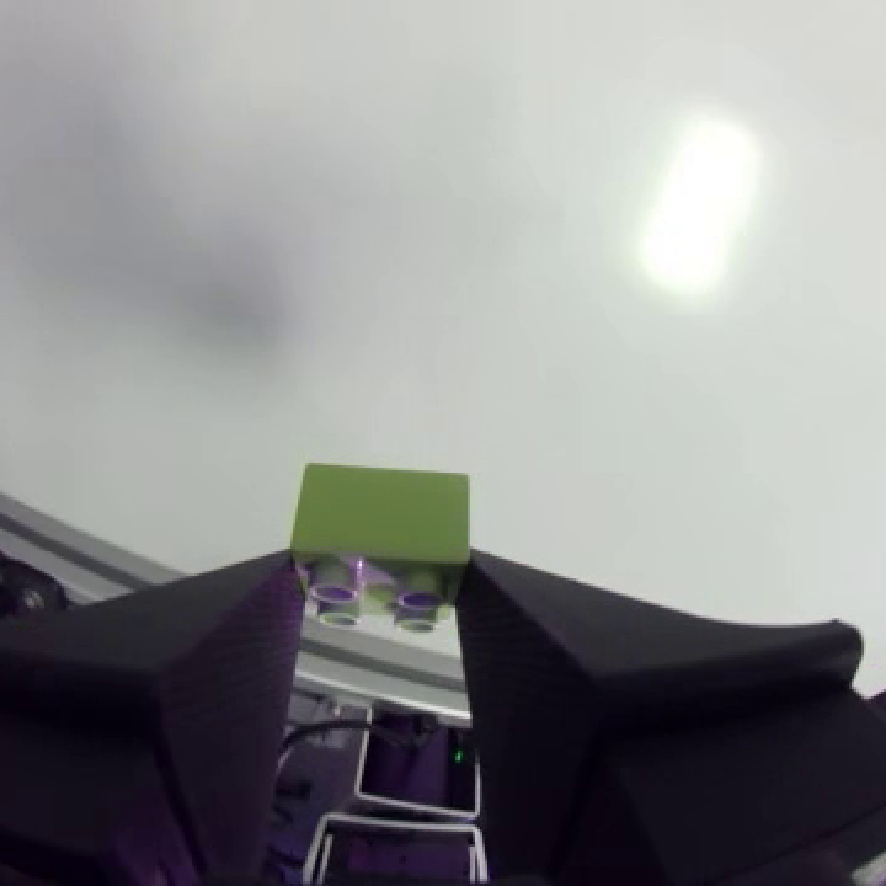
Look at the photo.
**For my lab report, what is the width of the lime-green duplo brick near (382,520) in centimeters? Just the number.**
3.2

